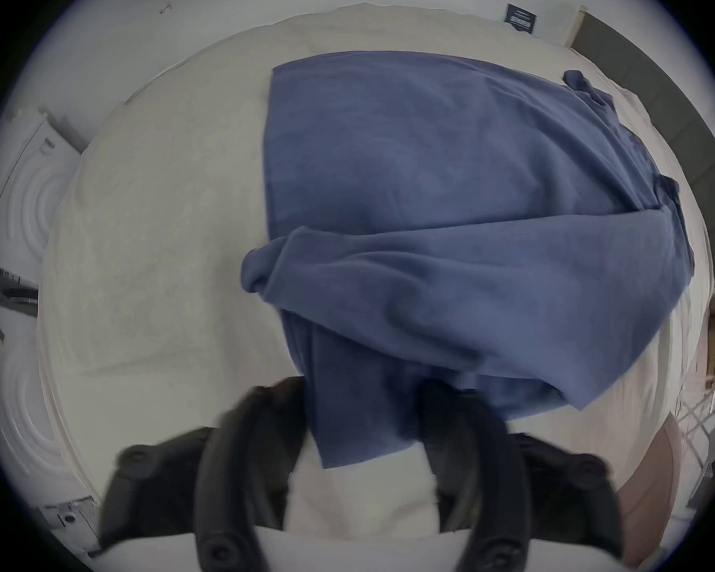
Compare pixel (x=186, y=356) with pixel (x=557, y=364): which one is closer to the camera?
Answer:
pixel (x=557, y=364)
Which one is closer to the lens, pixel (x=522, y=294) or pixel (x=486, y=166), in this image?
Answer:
pixel (x=522, y=294)
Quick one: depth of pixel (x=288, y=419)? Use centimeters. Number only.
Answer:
8.3
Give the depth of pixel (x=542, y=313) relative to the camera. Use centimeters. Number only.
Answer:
8.8
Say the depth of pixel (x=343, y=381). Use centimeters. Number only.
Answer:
9.9
